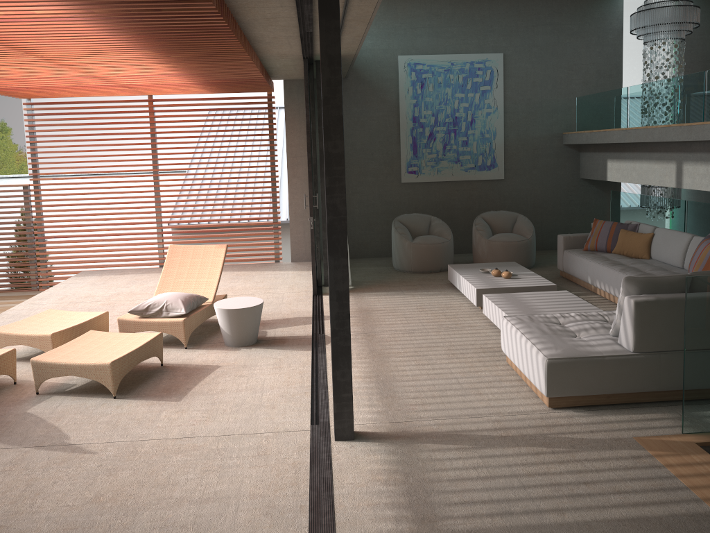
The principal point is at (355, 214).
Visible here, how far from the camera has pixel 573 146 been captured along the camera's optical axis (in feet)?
33.6

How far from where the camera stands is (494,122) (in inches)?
397

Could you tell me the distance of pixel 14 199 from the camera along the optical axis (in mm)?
16942

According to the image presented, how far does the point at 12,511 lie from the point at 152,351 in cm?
201

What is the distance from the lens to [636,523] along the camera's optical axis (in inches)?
114

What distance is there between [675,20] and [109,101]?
9.01 m

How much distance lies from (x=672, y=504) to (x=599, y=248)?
5076mm

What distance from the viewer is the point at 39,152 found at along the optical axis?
32.0 feet

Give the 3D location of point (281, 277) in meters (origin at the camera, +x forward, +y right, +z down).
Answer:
(8.96, -1.07, 0.91)

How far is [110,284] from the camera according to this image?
8.82 metres

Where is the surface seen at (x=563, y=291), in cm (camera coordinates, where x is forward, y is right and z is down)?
(641, 218, 80)

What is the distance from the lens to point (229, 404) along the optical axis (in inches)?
176

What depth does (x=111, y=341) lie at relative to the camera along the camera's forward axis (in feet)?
17.0

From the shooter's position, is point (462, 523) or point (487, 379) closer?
point (462, 523)

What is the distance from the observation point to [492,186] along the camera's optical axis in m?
10.2

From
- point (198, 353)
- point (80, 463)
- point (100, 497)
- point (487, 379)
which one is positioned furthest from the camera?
point (198, 353)

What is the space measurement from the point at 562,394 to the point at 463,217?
6.26 m

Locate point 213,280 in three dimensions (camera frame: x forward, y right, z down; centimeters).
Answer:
(651, -151, 70)

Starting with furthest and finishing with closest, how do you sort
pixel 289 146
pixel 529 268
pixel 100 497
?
pixel 289 146
pixel 529 268
pixel 100 497

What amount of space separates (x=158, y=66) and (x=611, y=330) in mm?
5153

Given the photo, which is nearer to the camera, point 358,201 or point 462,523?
point 462,523

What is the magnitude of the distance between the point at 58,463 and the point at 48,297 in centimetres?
503
